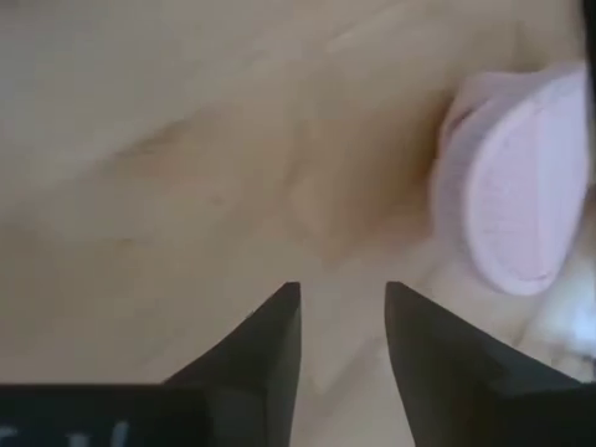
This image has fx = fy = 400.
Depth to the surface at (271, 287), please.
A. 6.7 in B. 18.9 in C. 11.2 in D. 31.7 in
A. 6.7 in
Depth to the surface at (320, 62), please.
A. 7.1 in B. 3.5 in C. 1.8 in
A. 7.1 in
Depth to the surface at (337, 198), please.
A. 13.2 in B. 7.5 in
B. 7.5 in
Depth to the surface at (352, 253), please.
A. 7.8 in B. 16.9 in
A. 7.8 in
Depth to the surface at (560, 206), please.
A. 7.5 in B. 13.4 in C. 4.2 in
A. 7.5 in
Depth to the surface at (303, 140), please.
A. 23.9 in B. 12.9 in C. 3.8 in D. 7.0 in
D. 7.0 in
